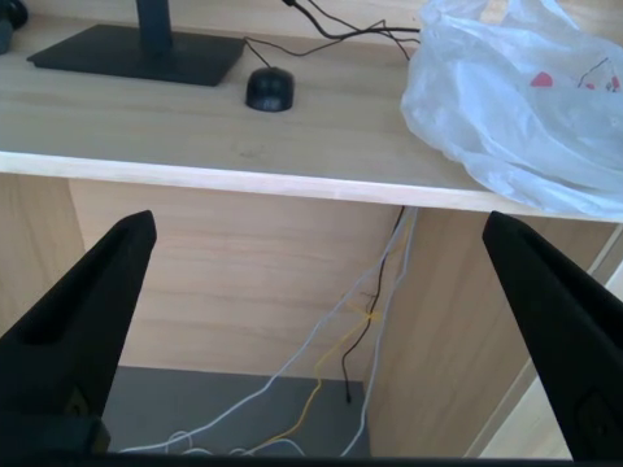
the black mouse - width (cm) = 5
far object the black mouse vs the bag = black mouse
Distance (the bag at pixel (573, 130), the black mouse at pixel (270, 91)) (cm) = 28
